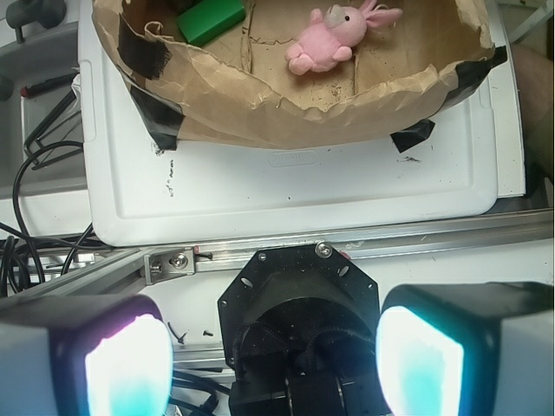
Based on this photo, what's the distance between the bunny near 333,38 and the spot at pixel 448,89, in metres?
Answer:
About 0.148m.
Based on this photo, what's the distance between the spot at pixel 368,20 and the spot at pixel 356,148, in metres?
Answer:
About 0.117m.
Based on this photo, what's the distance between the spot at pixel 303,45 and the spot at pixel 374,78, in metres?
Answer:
About 0.075m.
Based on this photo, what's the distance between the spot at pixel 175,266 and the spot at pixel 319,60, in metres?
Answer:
About 0.240m.
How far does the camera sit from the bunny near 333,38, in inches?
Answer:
About 9.9in.
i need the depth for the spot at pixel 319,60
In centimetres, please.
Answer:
About 26.0cm.
